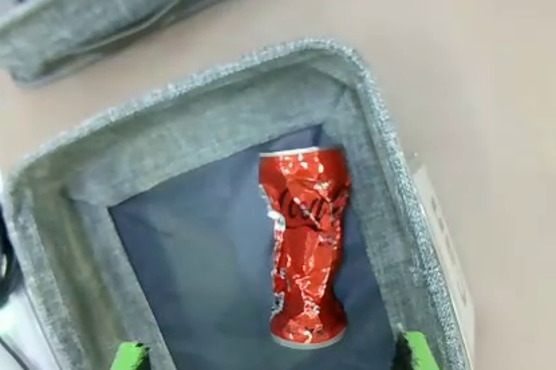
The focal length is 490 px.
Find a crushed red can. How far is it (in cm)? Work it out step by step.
Location: (302, 248)
Opposite edges: (302, 149), (316, 346)
Apparent size = sqrt((316 - 302)^2 + (346 - 149)^2) = 197 px
True size ≈ 11.6 cm
Distance = focal length * true size / apparent size = 490 * 11.6 / 197 = 28.9 cm
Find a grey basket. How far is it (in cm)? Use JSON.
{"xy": [56, 243], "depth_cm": 30.1}
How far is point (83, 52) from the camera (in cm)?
32.2
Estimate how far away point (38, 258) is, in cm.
27.3
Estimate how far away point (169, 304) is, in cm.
34.2
